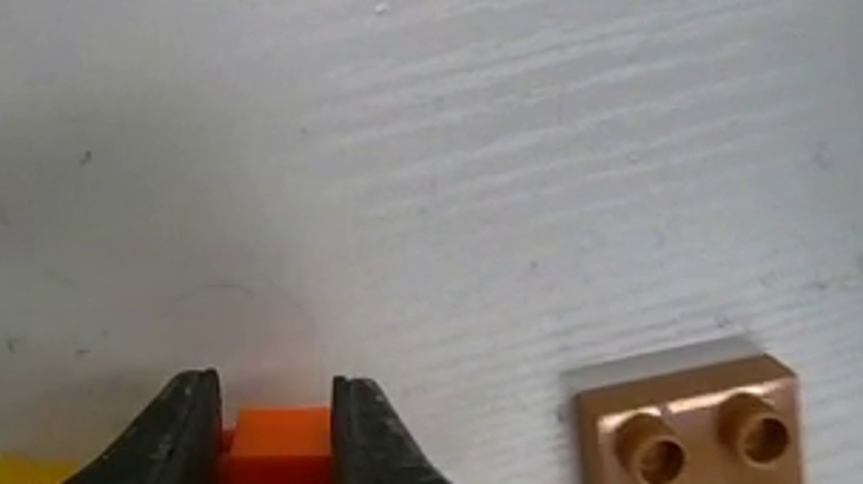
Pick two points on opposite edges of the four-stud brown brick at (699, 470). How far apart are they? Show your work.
Actual size ≈ 3.4 cm
Edges: (578, 480), (805, 462)
Apparent size = √((805 - 578)² + (480 - 462)²) = 228 px
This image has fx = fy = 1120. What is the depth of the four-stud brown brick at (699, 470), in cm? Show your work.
Depth = focal length · actual size / apparent size = 1120 · 3.4 / 228 = 16.7 cm
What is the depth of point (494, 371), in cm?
17.2
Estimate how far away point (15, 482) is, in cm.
16.3
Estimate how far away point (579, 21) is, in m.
0.160
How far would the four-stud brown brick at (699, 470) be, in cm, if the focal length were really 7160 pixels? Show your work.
Depth = focal length · actual size / apparent size = 7160 · 3.4 / 228 = 106.8 cm
